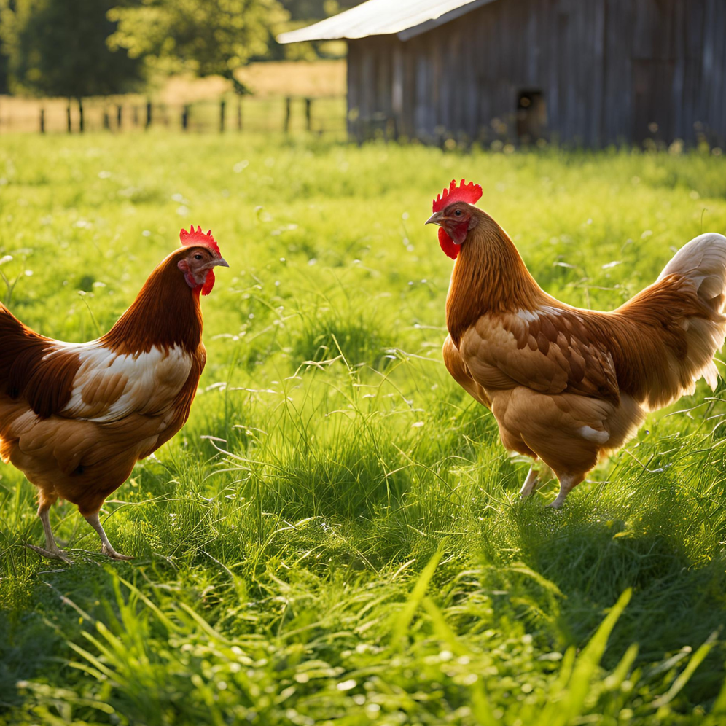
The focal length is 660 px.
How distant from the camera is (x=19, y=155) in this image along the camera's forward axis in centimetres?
1458

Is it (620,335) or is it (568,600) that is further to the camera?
(620,335)

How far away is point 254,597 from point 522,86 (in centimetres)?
1600

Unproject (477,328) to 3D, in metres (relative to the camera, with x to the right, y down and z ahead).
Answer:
(0.57, -0.17, 3.32)

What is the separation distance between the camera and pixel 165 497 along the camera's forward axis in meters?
3.67

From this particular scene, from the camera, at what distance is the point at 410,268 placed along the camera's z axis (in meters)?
6.95

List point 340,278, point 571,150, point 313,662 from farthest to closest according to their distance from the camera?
1. point 571,150
2. point 340,278
3. point 313,662

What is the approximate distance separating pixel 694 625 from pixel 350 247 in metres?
5.58

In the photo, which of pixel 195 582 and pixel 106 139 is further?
pixel 106 139

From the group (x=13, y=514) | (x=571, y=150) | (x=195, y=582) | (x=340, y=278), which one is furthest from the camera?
(x=571, y=150)

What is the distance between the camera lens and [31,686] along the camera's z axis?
7.29ft

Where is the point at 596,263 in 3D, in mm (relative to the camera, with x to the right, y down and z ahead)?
(2303, -981, 6577)

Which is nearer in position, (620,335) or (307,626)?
(307,626)

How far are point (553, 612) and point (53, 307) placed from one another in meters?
5.20

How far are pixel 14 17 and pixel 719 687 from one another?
51049 millimetres

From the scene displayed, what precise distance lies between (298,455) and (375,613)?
1.23 meters

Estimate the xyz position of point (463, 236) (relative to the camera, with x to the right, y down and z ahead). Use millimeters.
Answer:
(514, -645, 3394)

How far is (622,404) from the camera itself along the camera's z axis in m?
3.43

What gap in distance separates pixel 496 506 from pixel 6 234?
21.5 feet

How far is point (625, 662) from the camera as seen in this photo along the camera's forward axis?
190 cm

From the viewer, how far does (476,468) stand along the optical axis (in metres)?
3.70

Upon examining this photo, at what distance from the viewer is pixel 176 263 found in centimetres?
315

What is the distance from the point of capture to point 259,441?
151 inches
